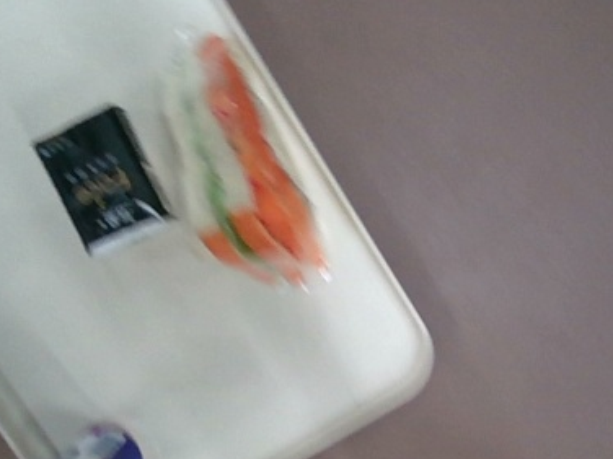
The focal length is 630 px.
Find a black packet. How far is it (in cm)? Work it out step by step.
Position in the image: (97, 166)
Opposite edges: (77, 124), (130, 236)
Size in the image = √((130 − 77)² + (236 − 124)²) = 124 px
True size ≈ 7.0 cm
Depth = focal length × true size / size in the image = 630 × 7.0 / 124 = 35.6 cm
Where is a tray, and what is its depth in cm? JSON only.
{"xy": [35, 12], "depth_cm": 37.2}
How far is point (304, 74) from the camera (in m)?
0.376
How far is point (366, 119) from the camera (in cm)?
37.9
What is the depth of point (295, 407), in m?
0.403
